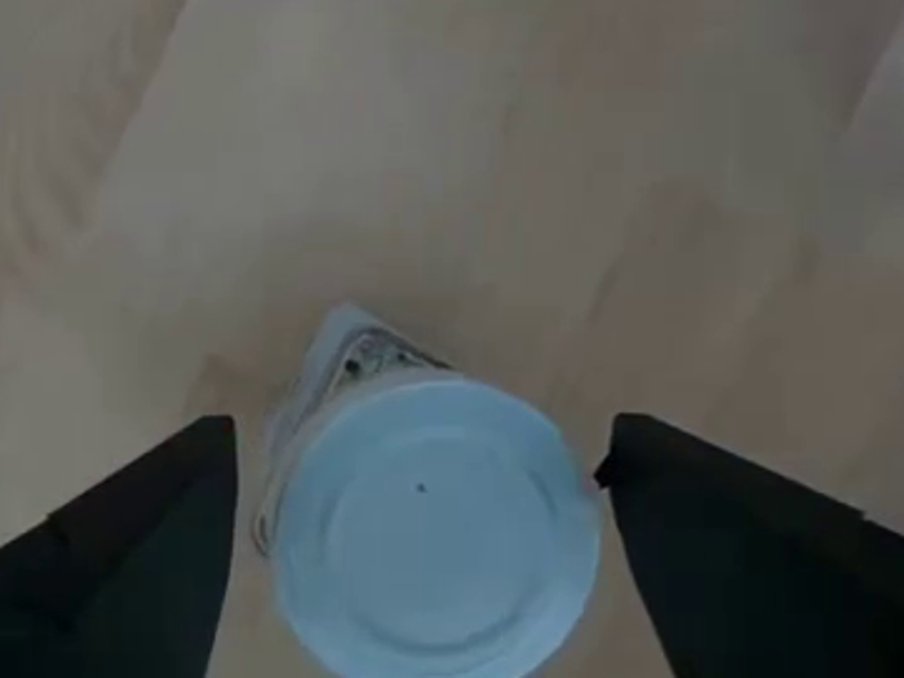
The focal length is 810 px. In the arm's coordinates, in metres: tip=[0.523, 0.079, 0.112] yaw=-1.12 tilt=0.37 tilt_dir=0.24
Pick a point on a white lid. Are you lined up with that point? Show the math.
White lid: pixel (416, 534)
Going straight down, the gripper lands at: (428, 442)
Gap right in the image ≈ -0.003 m
Gap up in the image ≈ -0.010 m
Image right, in the arm's axes = (cos(yaw), sin(yaw)) = (cos(-1.12), sin(-1.12)) = (0.436, -0.900)
Image up, in the arm's axes = (-sin(yaw), cos(yaw)) = (0.900, 0.436)
Move = gap right * image right + gap up * image up = -0.003 * (0.436, -0.900) + (-0.010) * (0.900, 0.436) = (-0.010, -0.002) m
Goal = tip + move = (0.523, 0.079) + (-0.010, -0.002) = (0.513, 0.077) m
Length of the move = sqrt((-0.010)^2 + (-0.002)^2) = 0.010 m
Lined up (within 0.02 m)? 0.010 < 0.02, so yes
